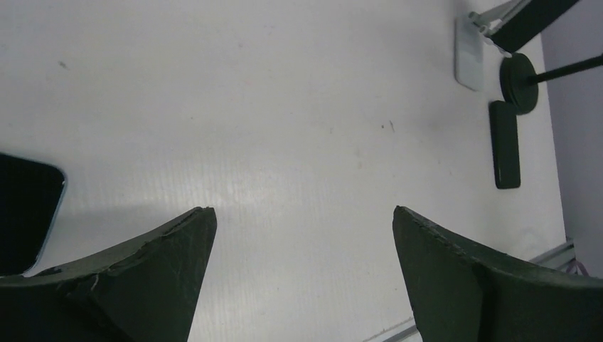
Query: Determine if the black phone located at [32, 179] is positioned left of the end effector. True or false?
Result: true
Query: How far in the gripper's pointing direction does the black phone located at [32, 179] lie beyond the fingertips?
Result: 1.4 in
